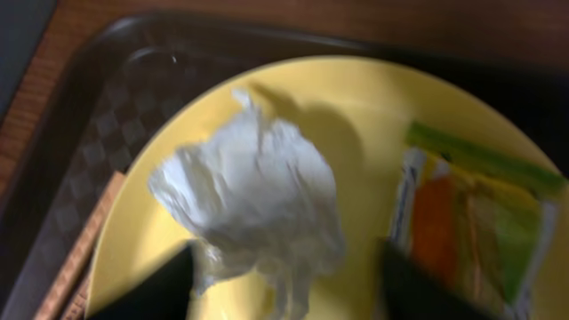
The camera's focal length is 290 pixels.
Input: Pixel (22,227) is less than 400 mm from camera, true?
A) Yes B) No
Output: A) Yes
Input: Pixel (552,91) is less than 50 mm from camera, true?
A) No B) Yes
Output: A) No
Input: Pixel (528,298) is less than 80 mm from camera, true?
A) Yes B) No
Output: B) No
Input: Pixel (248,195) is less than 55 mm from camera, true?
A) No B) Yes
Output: A) No
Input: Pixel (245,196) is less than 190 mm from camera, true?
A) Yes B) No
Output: A) Yes
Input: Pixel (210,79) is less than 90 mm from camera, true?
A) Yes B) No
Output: B) No
